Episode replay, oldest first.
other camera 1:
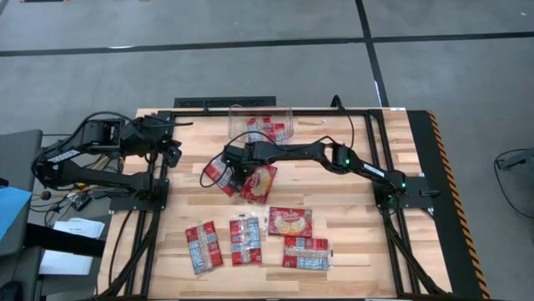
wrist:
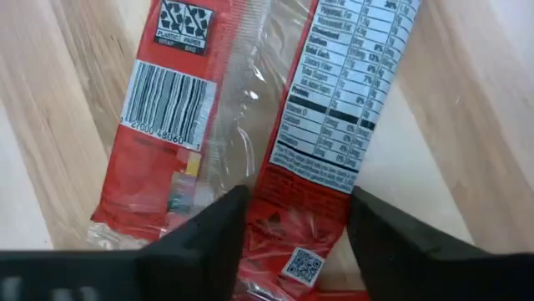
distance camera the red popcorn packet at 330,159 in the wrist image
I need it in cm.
8.9 cm
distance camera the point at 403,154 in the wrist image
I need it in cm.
9.5 cm
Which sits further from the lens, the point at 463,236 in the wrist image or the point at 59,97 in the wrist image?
The point at 59,97 in the wrist image
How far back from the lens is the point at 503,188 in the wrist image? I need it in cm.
8.9 cm
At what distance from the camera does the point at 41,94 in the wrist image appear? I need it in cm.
12.0 cm
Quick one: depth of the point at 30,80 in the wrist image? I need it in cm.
12.1 cm
